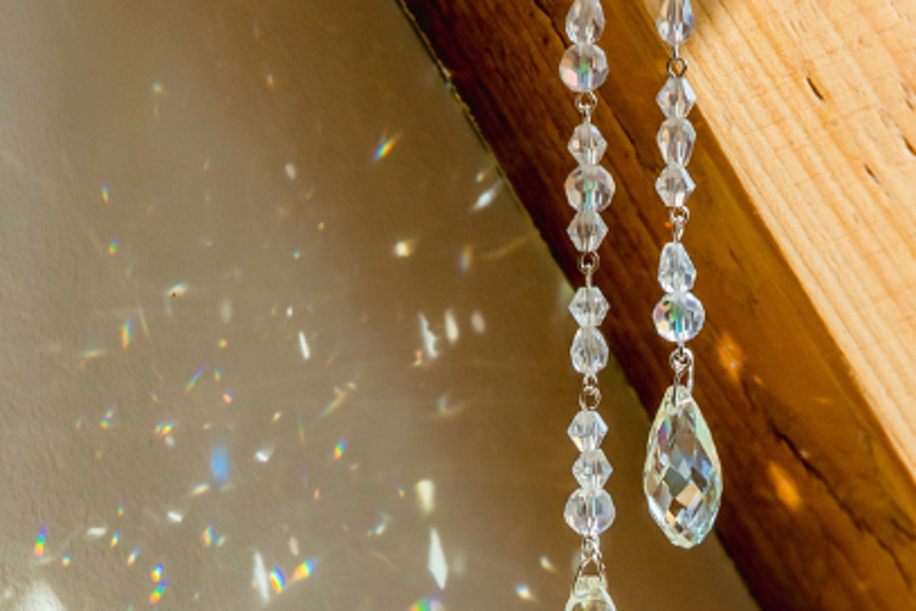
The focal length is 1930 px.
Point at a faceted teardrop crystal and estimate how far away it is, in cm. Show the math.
Pixel: (683, 470)
Edge pixels: (676, 385), (685, 546)
Size in the image = √((685 - 676)² + (546 - 385)²) = 161 px
Actual size ≈ 3.7 cm
Distance = focal length × actual size / size in the image = 1930 × 3.7 / 161 = 44.4 cm
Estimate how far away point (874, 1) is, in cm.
49.3
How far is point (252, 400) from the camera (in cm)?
52.0
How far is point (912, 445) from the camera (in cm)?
49.4
